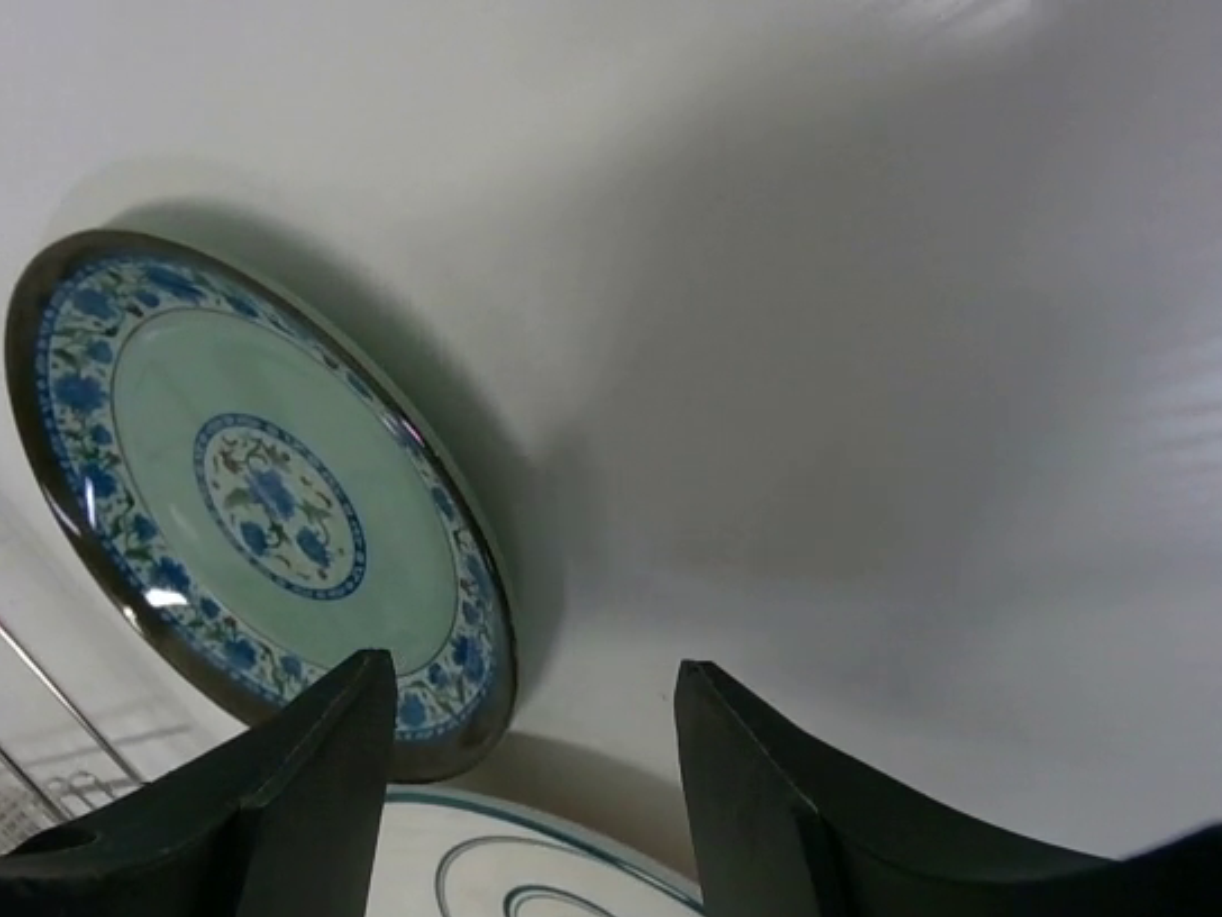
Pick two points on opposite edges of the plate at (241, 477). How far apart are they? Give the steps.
Physical span ≈ 14.5 cm
Edge pixels: (54, 246), (470, 765)
Span in the image = √((470 - 54)² + (765 - 246)²) = 665 px
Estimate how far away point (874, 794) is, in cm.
8.8
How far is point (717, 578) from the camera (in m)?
0.163
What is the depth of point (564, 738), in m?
0.213
